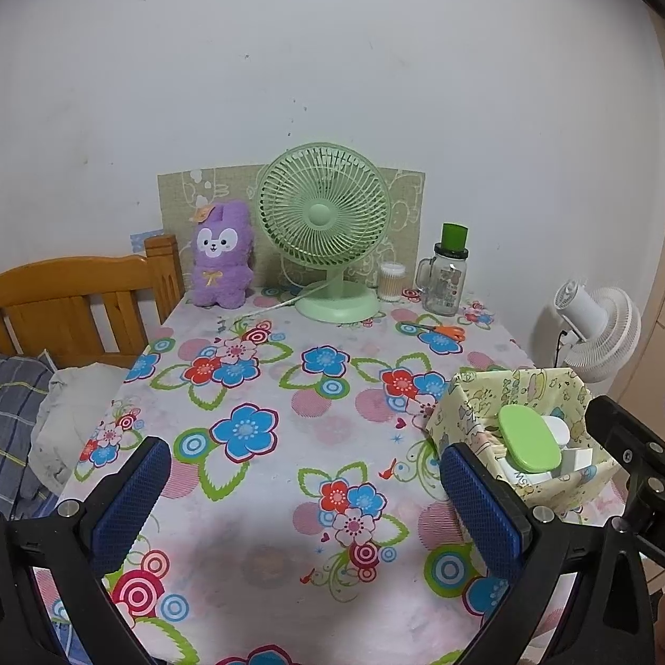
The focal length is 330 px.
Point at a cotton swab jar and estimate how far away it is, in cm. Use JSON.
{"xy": [389, 281], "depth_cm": 67.1}
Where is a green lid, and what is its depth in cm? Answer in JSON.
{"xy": [527, 436], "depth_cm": 26.8}
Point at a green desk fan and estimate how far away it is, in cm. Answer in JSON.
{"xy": [321, 200], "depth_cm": 45.3}
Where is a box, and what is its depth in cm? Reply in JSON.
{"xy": [465, 412], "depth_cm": 27.7}
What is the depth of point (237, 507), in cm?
29.9
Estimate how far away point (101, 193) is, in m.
0.612
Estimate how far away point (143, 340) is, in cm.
80.6
